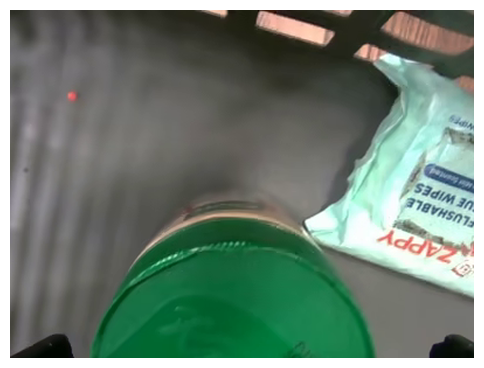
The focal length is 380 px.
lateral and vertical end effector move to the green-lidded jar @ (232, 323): 0.2 inches left; 0.9 inches up
